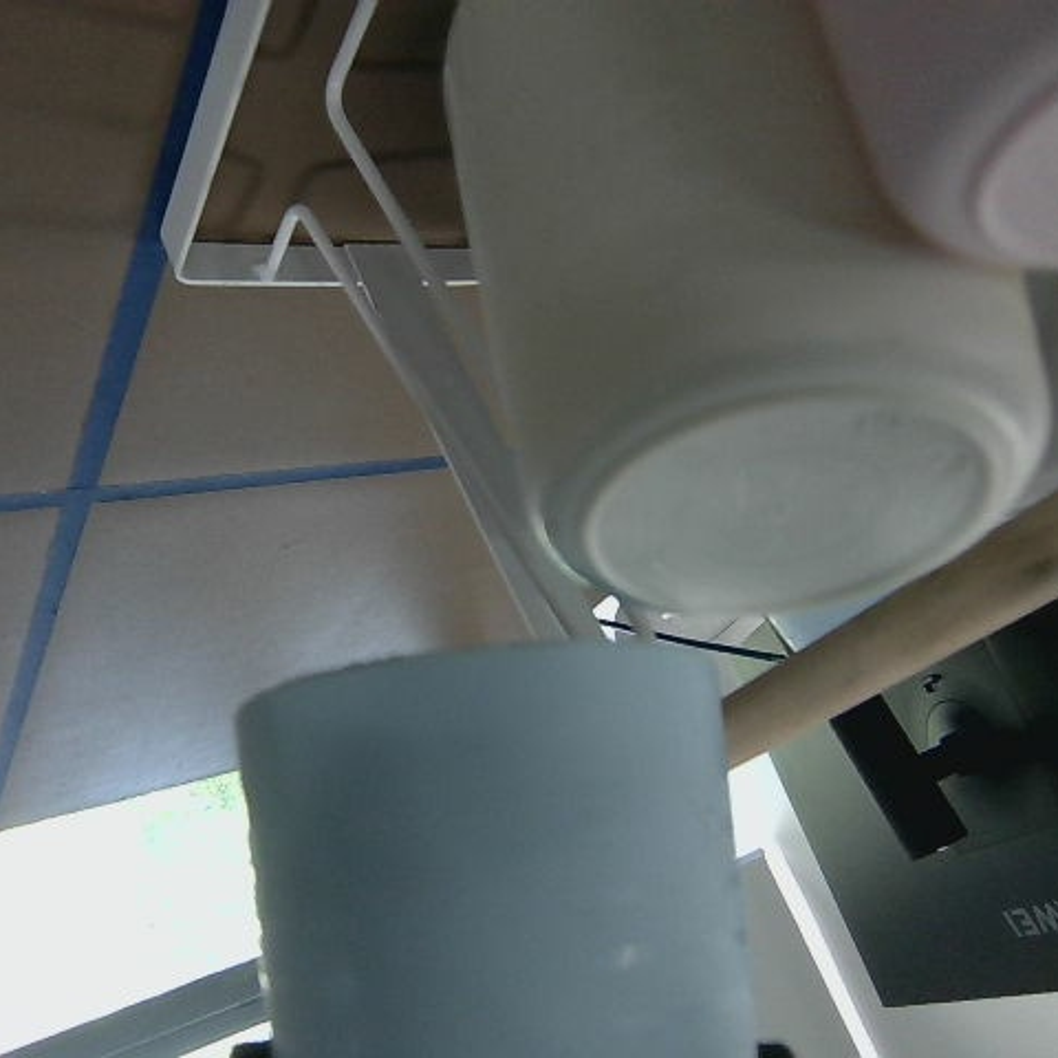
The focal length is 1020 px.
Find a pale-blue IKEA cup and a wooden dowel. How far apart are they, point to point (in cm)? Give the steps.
Pale-blue IKEA cup: pixel (488, 860), depth ≈ 9.8 cm
Wooden dowel: pixel (951, 598), depth ≈ 16.0 cm
Offset in the image plane ≈ 8.0 cm
Depth offset = 16.0 - 9.8 = 6.2 cm
Straight-line distance = √(offset in the image plane² + depth offset²) = √(8.0² + 6.2²) = 10.1 cm
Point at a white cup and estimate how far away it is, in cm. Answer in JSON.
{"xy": [752, 375], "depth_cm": 9.7}
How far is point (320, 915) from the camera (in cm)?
10.5
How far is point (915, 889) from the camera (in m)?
0.76
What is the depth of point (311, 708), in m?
0.11
